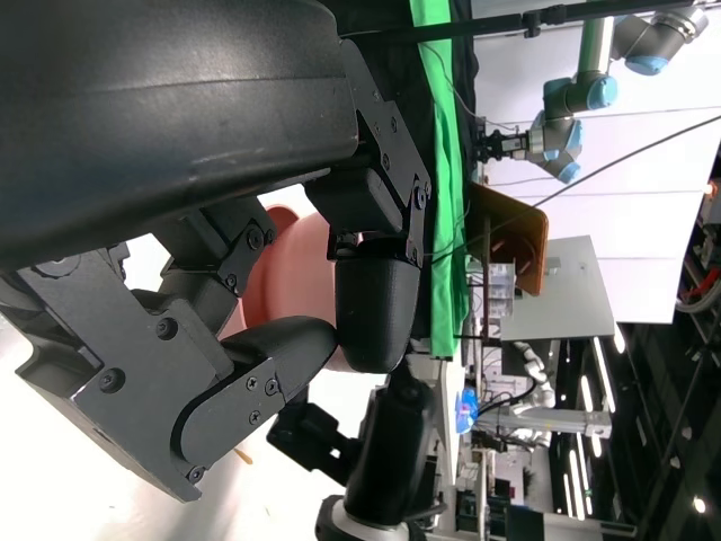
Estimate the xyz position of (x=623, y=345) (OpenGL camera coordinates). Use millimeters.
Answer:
(3110, -908, -5364)

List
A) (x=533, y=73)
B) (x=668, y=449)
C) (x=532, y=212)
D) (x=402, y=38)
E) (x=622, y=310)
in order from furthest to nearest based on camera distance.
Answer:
(x=668, y=449), (x=622, y=310), (x=533, y=73), (x=532, y=212), (x=402, y=38)

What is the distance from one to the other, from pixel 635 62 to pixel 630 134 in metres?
0.466

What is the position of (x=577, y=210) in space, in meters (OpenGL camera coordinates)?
(0.971, 0.278, -2.048)

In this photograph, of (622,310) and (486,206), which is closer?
(486,206)

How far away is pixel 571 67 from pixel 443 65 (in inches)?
37.87

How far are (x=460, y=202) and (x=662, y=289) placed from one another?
1537 millimetres

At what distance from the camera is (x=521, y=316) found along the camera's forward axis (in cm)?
146.7

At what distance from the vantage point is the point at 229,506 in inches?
14.09

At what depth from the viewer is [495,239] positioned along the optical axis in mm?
1236

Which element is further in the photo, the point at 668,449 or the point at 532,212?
the point at 668,449

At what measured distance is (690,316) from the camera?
14.741 ft

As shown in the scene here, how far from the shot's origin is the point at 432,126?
3.005 ft

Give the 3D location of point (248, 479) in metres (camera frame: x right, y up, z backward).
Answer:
(-0.103, -0.182, -0.387)

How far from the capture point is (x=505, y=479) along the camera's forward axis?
5.082 meters

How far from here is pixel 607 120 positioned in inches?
73.46

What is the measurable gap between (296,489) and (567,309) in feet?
3.960

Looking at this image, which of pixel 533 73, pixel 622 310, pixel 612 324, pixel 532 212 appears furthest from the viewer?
pixel 622 310

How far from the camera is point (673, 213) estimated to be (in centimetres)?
196.7

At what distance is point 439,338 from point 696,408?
4540 mm

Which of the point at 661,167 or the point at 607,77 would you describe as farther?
the point at 661,167

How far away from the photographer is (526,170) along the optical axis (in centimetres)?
188.2

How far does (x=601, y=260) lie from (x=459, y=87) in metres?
1.386
